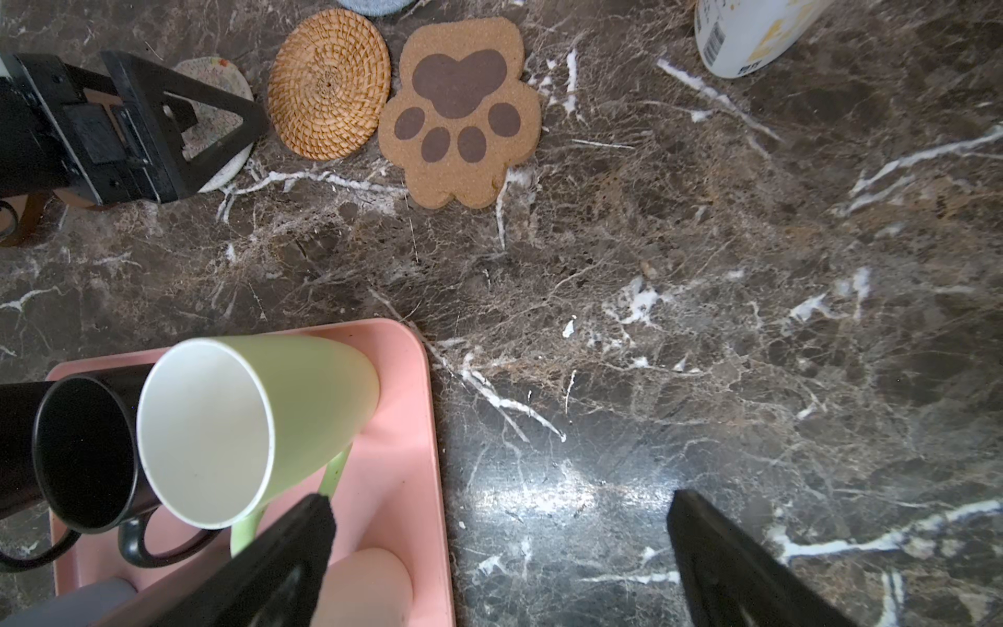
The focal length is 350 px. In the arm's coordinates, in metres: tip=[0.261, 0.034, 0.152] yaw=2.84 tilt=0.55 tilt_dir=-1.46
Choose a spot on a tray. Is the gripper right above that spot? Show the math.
Tray: pixel (388, 512)
Where the gripper would land: (548, 398)
Offset right in the picture ≈ -0.115 m
Offset up in the picture ≈ -0.082 m
Picture right, in the arm's axes = (cos(yaw), sin(yaw)) = (cos(2.84), sin(2.84)) = (-0.955, 0.297)
Picture up, in the arm's axes = (-sin(yaw), cos(yaw)) = (-0.297, -0.955)
Move = offset right * picture right + offset up * picture up = -0.115 * (-0.955, 0.297) + (-0.082) * (-0.297, -0.955) = (0.134, 0.044) m
Goal = tip + move = (0.261, 0.034) + (0.134, 0.044) = (0.395, 0.078) m
Length of the move = sqrt(0.134^2 + 0.044^2) = 0.141 m
Lined up (within 0.02 m)? 0.141 >= 0.02, so no
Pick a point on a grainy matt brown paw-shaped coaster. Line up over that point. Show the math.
Grainy matt brown paw-shaped coaster: pixel (461, 118)
Where the gripper would land: (548, 398)
Offset right in the picture ≈ -0.058 m
Offset up in the picture ≈ 0.179 m
Picture right, in the arm's axes = (cos(yaw), sin(yaw)) = (cos(2.84), sin(2.84)) = (-0.955, 0.297)
Picture up, in the arm's axes = (-sin(yaw), cos(yaw)) = (-0.297, -0.955)
Move = offset right * picture right + offset up * picture up = -0.058 * (-0.955, 0.297) + 0.179 * (-0.297, -0.955) = (0.002, -0.188) m
Goal = tip + move = (0.261, 0.034) + (0.002, -0.188) = (0.263, -0.154) m
Length of the move = sqrt(0.002^2 + (-0.188)^2) = 0.188 m
Lined up before the move (within 0.02 m)? 0.188 >= 0.02, so no
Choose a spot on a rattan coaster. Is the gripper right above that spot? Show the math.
Rattan coaster: pixel (329, 85)
Where the gripper would land: (548, 398)
Offset right in the picture ≈ -0.164 m
Offset up in the picture ≈ 0.216 m
Picture right, in the arm's axes = (cos(yaw), sin(yaw)) = (cos(2.84), sin(2.84)) = (-0.955, 0.297)
Picture up, in the arm's axes = (-sin(yaw), cos(yaw)) = (-0.297, -0.955)
Move = offset right * picture right + offset up * picture up = -0.164 * (-0.955, 0.297) + 0.216 * (-0.297, -0.955) = (0.092, -0.255) m
Goal = tip + move = (0.261, 0.034) + (0.092, -0.255) = (0.353, -0.221) m
Length of the move = sqrt(0.092^2 + (-0.255)^2) = 0.271 m
Lined up (within 0.02 m)? 0.271 >= 0.02, so no
